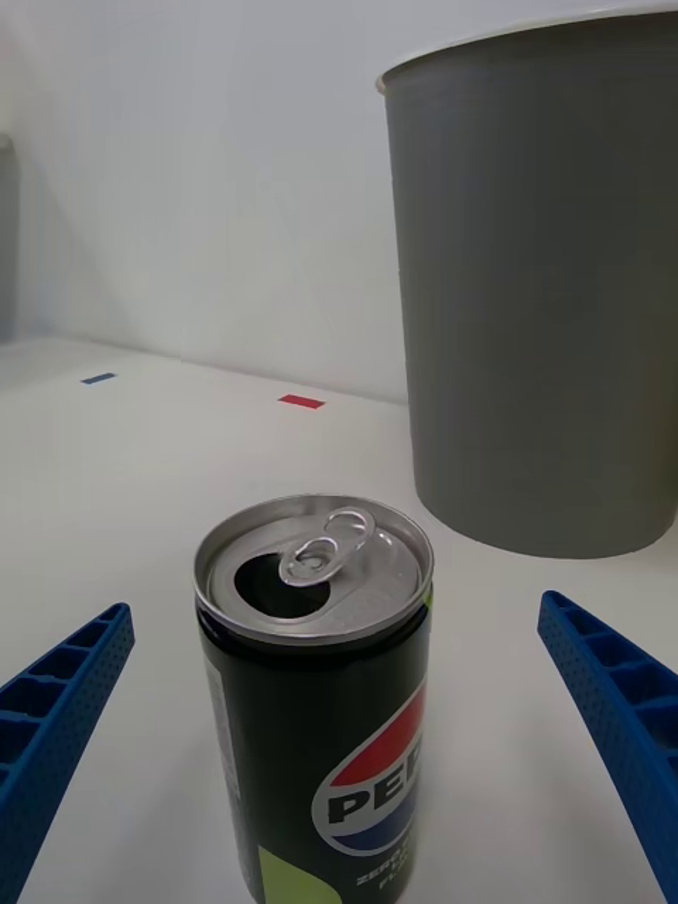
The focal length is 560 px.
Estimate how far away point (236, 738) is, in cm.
11.6
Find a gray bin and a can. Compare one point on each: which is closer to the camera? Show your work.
Gray bin: at (551, 311), depth ≈ 23.3 cm
Can: at (318, 691), depth ≈ 10.2 cm
Depths: 10.2 < 23.3
Closer: can
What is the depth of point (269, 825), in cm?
12.3
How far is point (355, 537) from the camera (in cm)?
12.6
